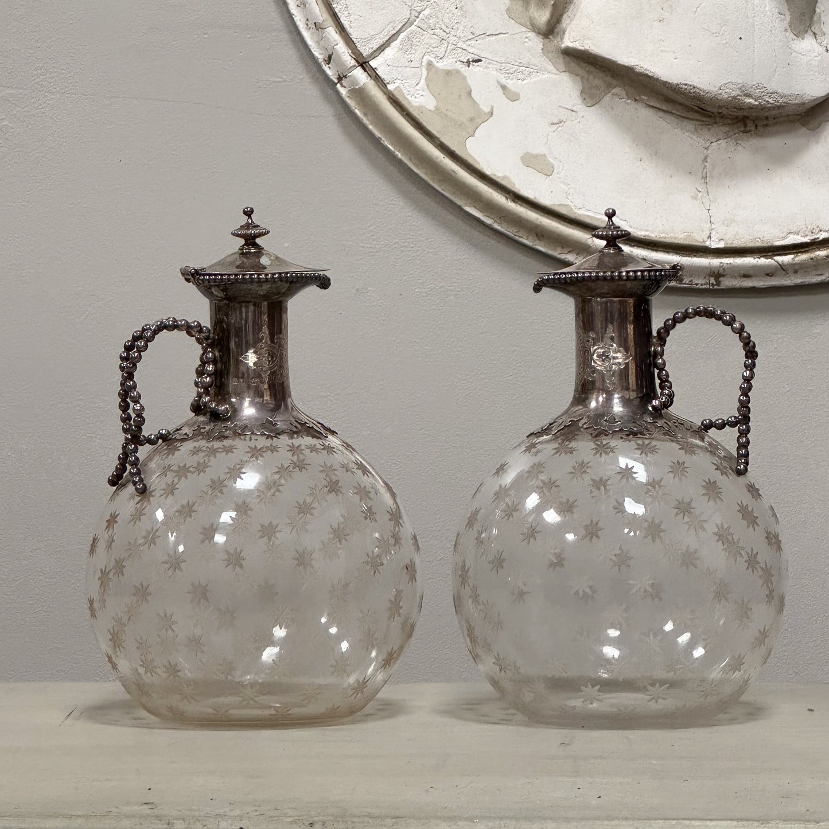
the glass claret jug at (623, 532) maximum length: 24.1 cm
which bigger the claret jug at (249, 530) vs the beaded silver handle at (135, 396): The claret jug
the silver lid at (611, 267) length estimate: 6.8 cm
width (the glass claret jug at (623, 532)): 14.6 cm
